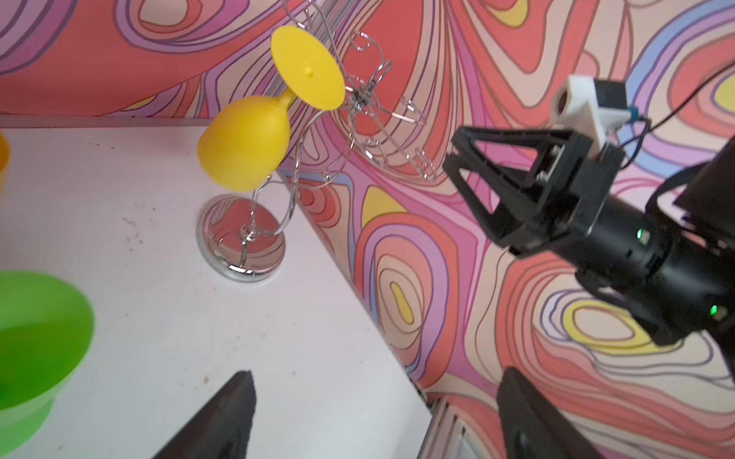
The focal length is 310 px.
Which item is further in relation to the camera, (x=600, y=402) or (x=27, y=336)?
(x=600, y=402)

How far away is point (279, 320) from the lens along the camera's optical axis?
0.514 meters

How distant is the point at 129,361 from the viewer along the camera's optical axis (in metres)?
0.364

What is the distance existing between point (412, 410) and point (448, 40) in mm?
635

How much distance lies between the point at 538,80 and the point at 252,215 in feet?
1.668

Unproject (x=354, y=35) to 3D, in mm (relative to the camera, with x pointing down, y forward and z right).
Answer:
(-357, 591, -25)

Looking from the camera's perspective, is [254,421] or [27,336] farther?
[254,421]

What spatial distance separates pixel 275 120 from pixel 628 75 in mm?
467

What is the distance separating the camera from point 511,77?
0.475 m

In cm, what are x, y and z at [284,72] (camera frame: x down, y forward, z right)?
(-11.9, 24.6, -6.7)

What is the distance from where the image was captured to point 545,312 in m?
0.537

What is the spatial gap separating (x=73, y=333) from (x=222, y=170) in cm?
17.8

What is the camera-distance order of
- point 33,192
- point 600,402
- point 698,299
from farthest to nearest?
point 600,402 > point 33,192 > point 698,299

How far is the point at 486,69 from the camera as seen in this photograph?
1.606 feet

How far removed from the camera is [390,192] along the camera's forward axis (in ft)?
2.069

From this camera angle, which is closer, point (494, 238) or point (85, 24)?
point (494, 238)

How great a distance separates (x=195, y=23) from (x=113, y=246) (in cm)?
32.9

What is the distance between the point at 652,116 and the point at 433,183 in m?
0.319

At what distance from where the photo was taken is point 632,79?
40.5 cm

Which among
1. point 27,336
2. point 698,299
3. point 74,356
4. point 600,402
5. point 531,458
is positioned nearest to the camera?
point 531,458

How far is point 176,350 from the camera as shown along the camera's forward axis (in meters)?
0.399

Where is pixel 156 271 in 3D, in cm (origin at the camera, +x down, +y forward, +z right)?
(5.2, 42.7, -28.6)

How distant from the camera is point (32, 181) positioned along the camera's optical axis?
1.248 feet
